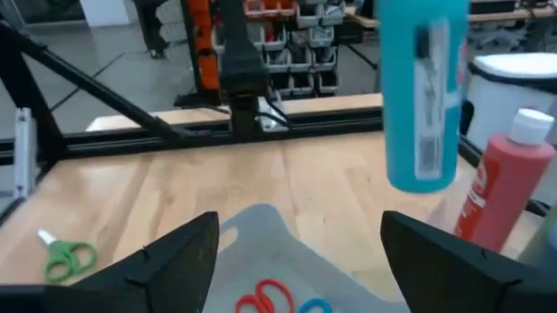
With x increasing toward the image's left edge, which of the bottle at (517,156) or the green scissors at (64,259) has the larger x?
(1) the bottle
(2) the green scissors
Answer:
2
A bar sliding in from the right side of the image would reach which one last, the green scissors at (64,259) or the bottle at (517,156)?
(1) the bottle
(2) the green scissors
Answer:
2
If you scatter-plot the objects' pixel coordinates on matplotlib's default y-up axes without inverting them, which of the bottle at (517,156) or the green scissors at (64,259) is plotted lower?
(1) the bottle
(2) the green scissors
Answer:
1
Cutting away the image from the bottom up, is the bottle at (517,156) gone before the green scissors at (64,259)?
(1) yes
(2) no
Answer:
2
